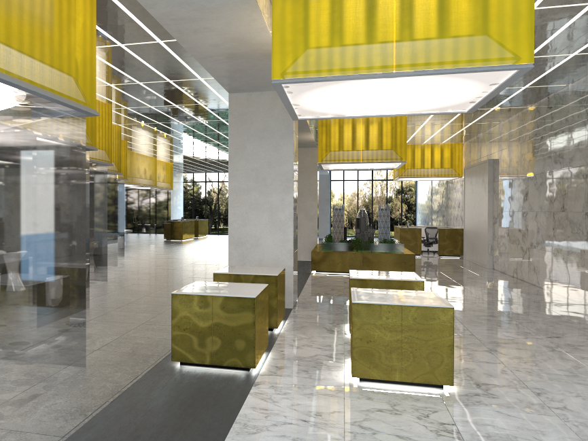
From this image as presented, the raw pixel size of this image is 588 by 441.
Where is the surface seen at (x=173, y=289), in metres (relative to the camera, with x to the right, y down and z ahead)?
(-3.62, 2.08, 17.24)

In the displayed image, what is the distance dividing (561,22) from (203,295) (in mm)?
8506

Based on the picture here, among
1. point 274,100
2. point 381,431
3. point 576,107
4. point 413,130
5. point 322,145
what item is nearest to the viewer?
point 381,431

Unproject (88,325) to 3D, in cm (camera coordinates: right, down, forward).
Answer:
(-422, 219, 1145)

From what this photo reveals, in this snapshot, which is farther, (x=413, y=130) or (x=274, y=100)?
(x=413, y=130)

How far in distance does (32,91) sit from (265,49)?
17.1 feet

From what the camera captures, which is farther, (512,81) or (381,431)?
(512,81)

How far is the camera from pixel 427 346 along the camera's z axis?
8.42 meters

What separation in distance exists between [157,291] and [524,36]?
11.9 meters

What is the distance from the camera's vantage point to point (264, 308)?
965cm

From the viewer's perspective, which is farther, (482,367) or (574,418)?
(482,367)

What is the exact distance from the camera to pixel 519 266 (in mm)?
22926

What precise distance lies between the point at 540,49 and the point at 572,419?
8.92m

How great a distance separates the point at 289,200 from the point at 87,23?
752 centimetres

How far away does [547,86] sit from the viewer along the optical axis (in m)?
18.3

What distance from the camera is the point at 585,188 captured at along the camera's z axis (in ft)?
55.8

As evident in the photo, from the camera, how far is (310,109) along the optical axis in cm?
1029

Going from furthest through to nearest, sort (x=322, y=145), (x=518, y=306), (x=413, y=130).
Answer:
1. (x=413, y=130)
2. (x=322, y=145)
3. (x=518, y=306)

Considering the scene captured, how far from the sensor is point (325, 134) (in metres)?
22.4

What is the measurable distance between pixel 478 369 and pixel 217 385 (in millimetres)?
4182

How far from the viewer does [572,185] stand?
17946mm

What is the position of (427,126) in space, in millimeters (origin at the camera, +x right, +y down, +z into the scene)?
(5379, -3905, 26024)

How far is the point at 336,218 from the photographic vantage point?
25040mm
